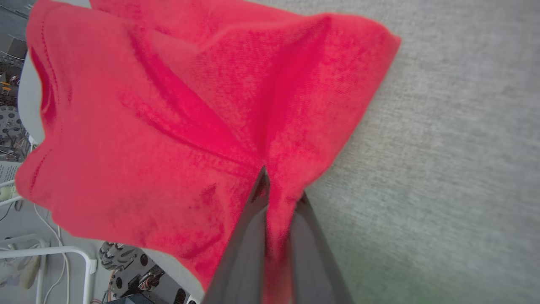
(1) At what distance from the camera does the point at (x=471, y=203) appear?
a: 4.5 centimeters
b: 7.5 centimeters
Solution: b
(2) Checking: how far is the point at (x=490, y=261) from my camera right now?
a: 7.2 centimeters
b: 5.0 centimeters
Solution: a
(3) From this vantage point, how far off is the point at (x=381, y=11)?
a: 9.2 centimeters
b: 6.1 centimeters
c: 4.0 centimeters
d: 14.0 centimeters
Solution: a
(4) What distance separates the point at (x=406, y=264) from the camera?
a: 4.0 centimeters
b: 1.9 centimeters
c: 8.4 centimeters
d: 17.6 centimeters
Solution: c
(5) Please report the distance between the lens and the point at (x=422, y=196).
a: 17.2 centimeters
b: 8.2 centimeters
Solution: b
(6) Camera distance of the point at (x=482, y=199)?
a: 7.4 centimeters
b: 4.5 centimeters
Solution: a
